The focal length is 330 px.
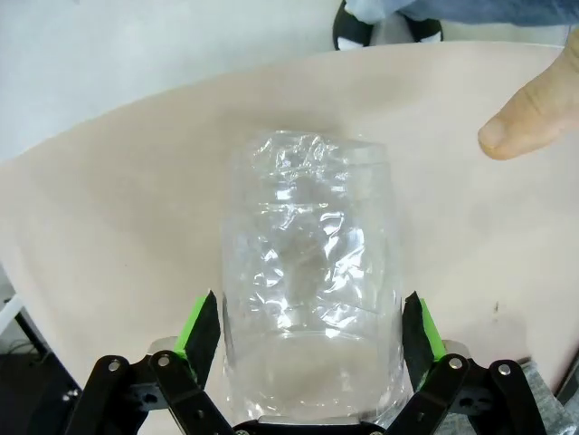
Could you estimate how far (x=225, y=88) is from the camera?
132 mm

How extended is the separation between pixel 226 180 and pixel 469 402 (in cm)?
13.4

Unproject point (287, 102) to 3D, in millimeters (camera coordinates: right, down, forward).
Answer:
(-3, -51, 136)

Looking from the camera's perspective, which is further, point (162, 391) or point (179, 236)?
point (179, 236)

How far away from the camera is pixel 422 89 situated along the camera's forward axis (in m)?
0.14

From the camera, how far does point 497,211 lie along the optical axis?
0.16 metres

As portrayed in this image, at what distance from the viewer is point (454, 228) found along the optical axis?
0.545ft

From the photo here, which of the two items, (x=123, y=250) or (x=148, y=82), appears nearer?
(x=123, y=250)

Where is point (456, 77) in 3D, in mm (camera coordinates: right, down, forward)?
(78, -69, 135)

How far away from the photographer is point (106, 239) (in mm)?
154

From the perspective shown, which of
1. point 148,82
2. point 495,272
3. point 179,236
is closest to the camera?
point 179,236

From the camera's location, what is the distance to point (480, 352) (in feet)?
0.69

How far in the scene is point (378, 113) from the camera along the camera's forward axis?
0.462ft

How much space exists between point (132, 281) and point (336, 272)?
0.11 metres

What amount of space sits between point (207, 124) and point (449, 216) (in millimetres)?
130

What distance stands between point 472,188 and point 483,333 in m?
0.12

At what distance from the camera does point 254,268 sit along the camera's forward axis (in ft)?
0.43

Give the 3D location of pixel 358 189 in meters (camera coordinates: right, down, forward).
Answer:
(0.027, -0.013, 0.136)

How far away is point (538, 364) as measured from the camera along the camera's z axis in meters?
0.23

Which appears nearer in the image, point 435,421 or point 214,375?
point 435,421

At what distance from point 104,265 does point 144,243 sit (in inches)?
1.23

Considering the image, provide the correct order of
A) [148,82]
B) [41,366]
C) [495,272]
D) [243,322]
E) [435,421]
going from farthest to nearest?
1. [41,366]
2. [148,82]
3. [495,272]
4. [243,322]
5. [435,421]

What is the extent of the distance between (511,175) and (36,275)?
0.956 feet
